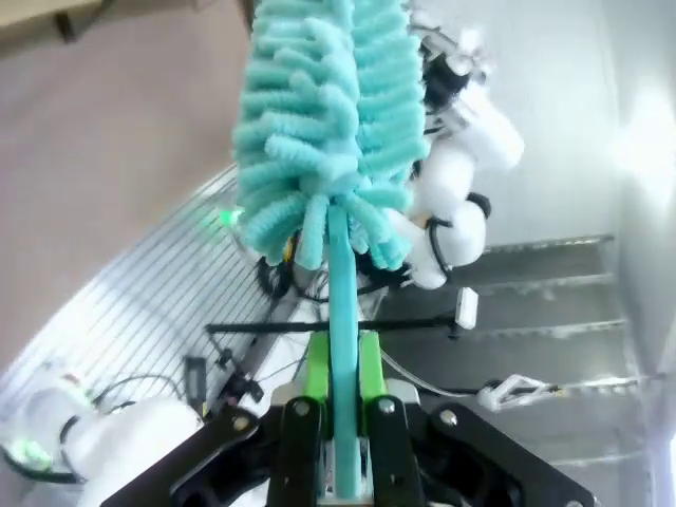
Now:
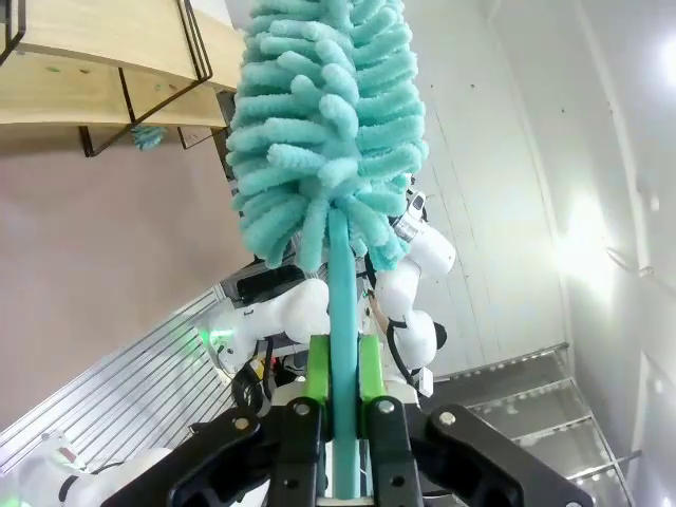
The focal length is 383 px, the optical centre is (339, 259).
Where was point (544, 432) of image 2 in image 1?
[577, 327]
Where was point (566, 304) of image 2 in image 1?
[618, 197]
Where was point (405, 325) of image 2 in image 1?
[450, 225]
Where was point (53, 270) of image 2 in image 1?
[30, 188]
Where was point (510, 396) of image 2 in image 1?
[549, 280]
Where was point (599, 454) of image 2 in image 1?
[625, 365]
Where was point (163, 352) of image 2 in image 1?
[177, 242]
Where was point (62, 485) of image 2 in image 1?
[64, 425]
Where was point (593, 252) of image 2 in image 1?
[654, 153]
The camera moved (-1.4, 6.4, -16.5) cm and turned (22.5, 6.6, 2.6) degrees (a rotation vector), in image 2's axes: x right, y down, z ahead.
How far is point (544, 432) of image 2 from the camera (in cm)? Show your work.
Same point in image 1: (577, 327)
Lens distortion: too large to triangulate
Estimated depth: about 269.7 cm
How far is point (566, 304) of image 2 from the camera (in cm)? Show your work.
Same point in image 1: (618, 197)
Lens distortion: too large to triangulate
Estimated depth: about 352.3 cm
